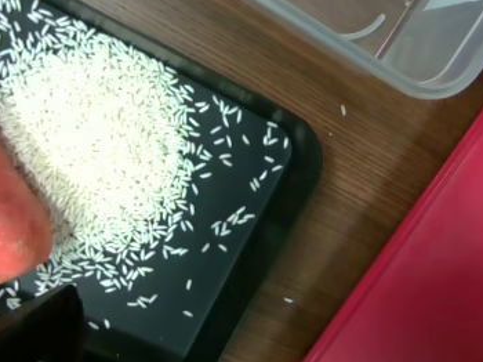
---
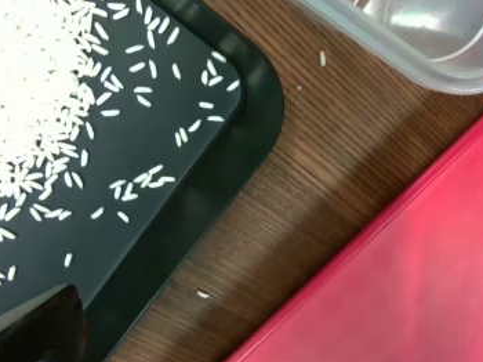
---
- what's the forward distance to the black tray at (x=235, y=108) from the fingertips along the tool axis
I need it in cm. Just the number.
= 10.0
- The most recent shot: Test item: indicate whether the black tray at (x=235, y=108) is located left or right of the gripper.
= left
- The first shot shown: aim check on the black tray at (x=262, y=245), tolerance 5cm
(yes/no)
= No
